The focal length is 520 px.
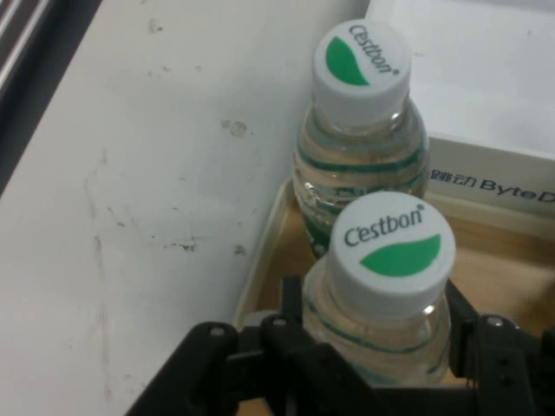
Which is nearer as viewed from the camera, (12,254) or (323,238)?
(323,238)

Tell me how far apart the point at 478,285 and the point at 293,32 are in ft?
0.77

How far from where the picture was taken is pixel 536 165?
271mm

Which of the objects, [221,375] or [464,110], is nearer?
[221,375]

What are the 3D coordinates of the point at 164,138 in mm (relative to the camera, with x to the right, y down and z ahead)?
(-85, -52, 391)

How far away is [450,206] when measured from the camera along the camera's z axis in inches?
12.83

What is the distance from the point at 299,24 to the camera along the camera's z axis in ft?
1.36

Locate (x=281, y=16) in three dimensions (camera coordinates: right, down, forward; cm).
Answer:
(0.3, -15.2, 42.1)

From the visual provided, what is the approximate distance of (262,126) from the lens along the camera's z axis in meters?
0.39

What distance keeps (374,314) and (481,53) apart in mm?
306

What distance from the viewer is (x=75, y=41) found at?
44.4 centimetres

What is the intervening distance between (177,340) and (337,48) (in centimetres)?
22.7

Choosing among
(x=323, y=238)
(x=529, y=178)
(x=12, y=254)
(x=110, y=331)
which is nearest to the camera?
(x=323, y=238)

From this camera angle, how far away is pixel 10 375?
33.6cm

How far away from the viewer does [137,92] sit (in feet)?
1.35

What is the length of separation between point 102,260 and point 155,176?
0.07 m

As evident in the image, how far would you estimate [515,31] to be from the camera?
38.7 centimetres

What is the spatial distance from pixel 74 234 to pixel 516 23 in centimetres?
35.4

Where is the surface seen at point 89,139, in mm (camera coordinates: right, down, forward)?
(-142, -52, 399)

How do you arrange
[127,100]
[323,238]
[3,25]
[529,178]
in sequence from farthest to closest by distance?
[3,25] → [127,100] → [529,178] → [323,238]

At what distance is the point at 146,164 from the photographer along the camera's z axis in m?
0.39

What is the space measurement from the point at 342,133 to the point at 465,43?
0.838ft

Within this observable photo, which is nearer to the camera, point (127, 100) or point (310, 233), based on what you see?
point (310, 233)
